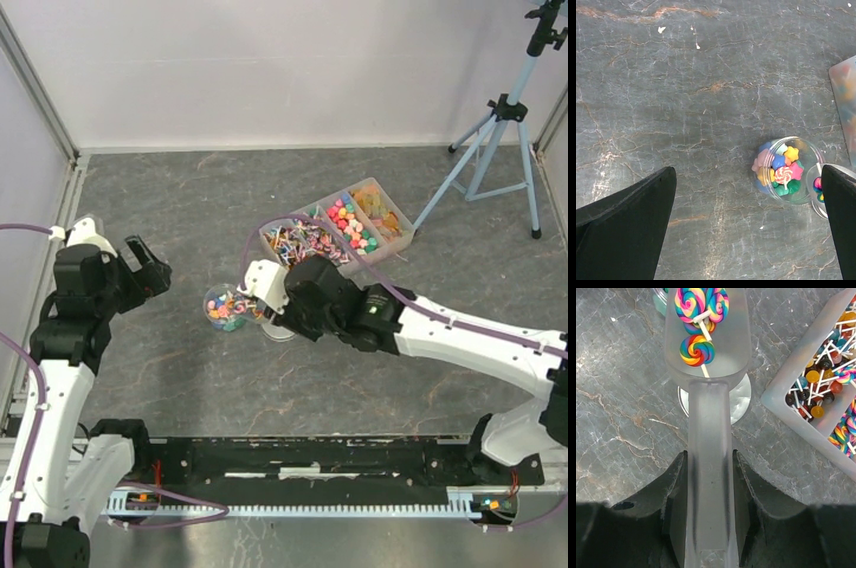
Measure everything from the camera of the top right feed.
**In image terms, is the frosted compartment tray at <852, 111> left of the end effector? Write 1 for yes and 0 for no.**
0

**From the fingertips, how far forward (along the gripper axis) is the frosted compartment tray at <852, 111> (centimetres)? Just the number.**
19.6

